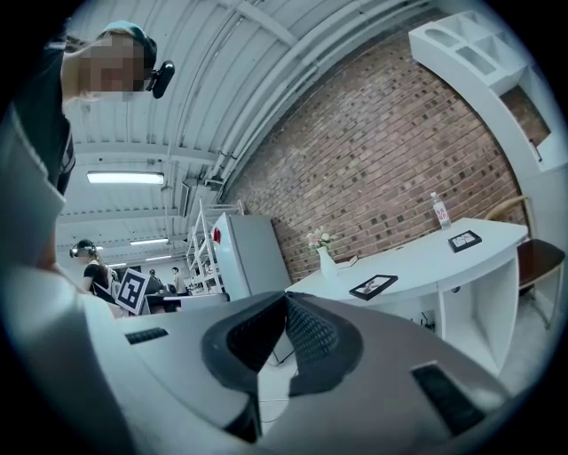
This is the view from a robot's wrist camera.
- camera range to the surface at (264, 154): 1.70 meters
- the surface at (169, 197) camera depth: 2.51 meters
- depth at the surface at (201, 180): 2.28 meters
- farthest of the surface at (254, 140) and the surface at (382, 243): the surface at (254, 140)
- the surface at (264, 154) ↔ the surface at (169, 197) distance: 2.50 meters
- camera depth of the surface at (259, 163): 1.79 meters
- depth reading for the surface at (281, 251): 1.57 meters
